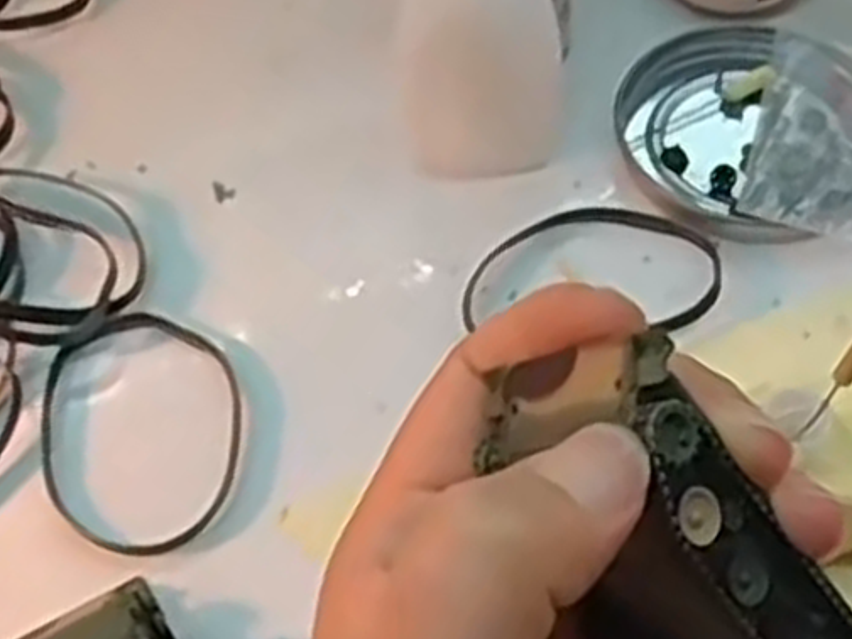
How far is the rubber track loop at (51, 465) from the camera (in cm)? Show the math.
Edges: (142, 310), (142, 560)
True size ~ 6.1 cm
Apparent size = 560 - 310 = 250 px
Focal length ~ 1280 px
Depth = focal length * true size / apparent size = 1280 * 6.1 / 250 = 31.2 cm
